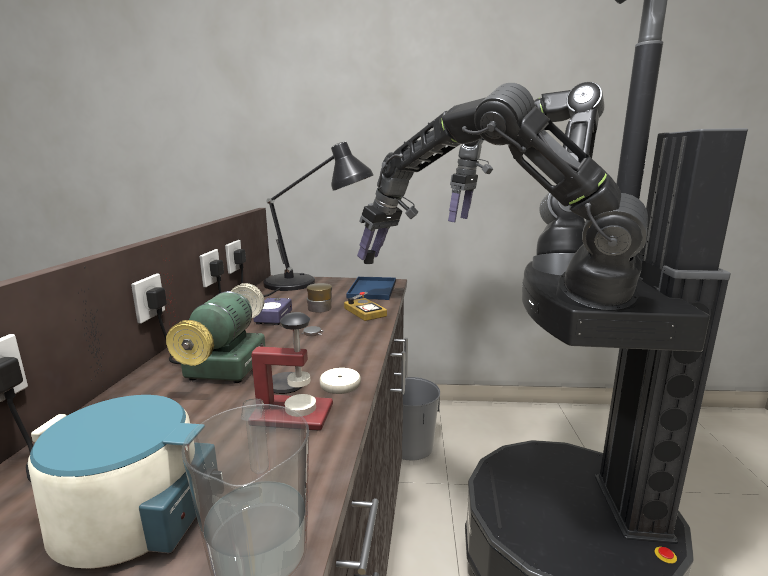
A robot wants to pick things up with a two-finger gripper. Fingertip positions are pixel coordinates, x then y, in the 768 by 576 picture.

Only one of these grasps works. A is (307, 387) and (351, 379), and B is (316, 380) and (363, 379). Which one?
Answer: B

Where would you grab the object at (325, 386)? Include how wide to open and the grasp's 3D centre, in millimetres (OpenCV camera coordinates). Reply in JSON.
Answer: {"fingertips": [[316, 384], [364, 382]], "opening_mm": 90, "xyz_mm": [-81, 178, 835]}

